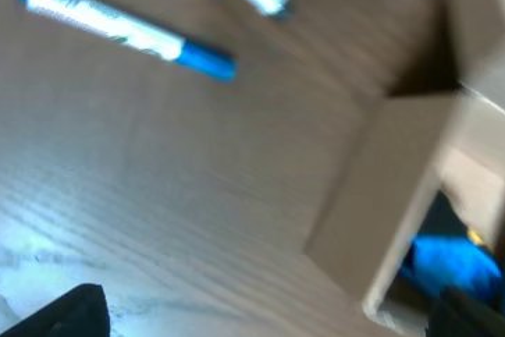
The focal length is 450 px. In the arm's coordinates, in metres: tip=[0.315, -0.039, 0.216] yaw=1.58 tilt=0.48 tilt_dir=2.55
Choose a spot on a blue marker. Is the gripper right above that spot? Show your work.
Blue marker: at (53, 0)
Spot straight below the gripper: (170, 176)
Offset right in the picture ≈ -0.071 m
Offset up in the picture ≈ 0.112 m
Picture right, in the arm's axes = (cos(yaw), sin(yaw)) = (cos(1.58), sin(1.58)) = (-0.009, 1.000)
Picture up, in the arm's axes = (-sin(yaw), cos(yaw)) = (-1.000, -0.009)
Move = offset right × picture right + offset up × picture up = -0.071 × (-0.009, 1.000) + 0.112 × (-1.000, -0.009) = (-0.111, -0.072) m
Goal = tip + move = (0.315, -0.039) + (-0.111, -0.072) = (0.204, -0.111) m
Length of the move = √((-0.111)² + (-0.072)²) = 0.132 m
Lined up (within 0.02 m)? 0.132 ≥ 0.02, so no
